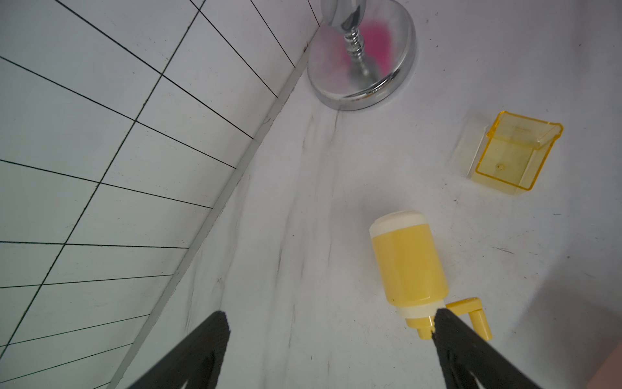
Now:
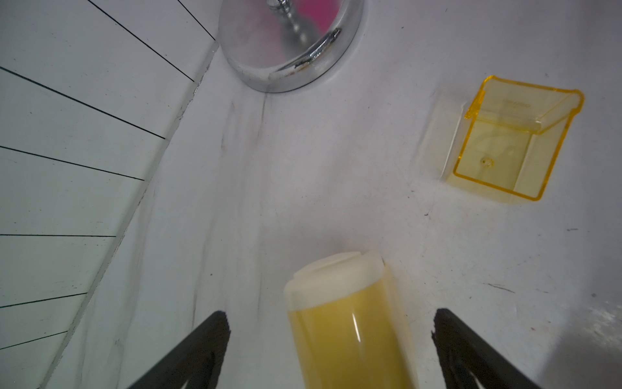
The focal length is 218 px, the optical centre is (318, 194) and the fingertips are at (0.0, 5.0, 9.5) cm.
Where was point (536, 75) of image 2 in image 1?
[539, 110]
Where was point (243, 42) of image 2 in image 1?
[327, 75]
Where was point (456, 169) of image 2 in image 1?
[477, 169]
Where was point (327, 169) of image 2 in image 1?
[383, 166]
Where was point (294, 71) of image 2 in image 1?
[362, 97]
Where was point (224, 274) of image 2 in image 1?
[303, 236]
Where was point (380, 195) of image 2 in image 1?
[422, 185]
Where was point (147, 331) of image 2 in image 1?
[243, 273]
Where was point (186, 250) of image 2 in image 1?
[273, 218]
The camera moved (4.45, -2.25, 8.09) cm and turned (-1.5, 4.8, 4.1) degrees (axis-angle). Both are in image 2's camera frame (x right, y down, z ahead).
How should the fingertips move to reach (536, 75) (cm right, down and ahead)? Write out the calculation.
In image 1: (539, 110)
Lens distortion: small
Without the rotation = (539, 110) rotated by (1.5, -4.8, -4.1) degrees = (501, 96)
Parallax in x = 501 - 536 = -35 px
Pixels from centre = 501 - 318 = 183 px
Depth = (focal length · move right - pixels from centre · move ahead) / parallax = (218 · 4.45 - 183 · 8.09) / (-35) = (970.1 - 1480.47) / (-35) = -510.37 / (-35) = 14.6 cm
Right of the camera ≈ 14.6 cm
Down from the camera ≈ -7.6 cm
From the fingertips = (right, down, depth) - fingertips = (14.6, -7.6, 14.6) - (0.0, 5.0, 9.5) = (14.6, -12.6, 5.1) cm
Between the fingers? no
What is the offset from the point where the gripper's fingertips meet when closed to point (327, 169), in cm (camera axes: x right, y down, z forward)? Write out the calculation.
In image 1: (383, 166)
Lens distortion: small
Without the rotation = (383, 166) rotated by (1.5, -4.8, -4.1) degrees = (361, 157)
Parallax in x = 361 - 327 = 34 px
Pixels from centre = 361 - 318 = 43 px
Depth = (focal length · move right - pixels from centre · move ahead) / parallax = (218 · 4.45 - 43 · 8.09) / 34 = (970.1 - 347.87) / 34 = 622.23 / 34 = 18.3 cm
Right of the camera = (x - centre x) · depth / focal length = (327 - 318) · 18.3 / 218 = 0.8 cm
Down from the camera = (y - centre y) · depth / focal length = (169 - 194) · 18.3 / 218 = -2.1 cm
From the fingertips = (right, down, depth) - fingertips = (0.8, -2.1, 18.3) - (0.0, 5.0, 9.5) = (0.8, -7.1, 8.8) cm
Between the fingers? no
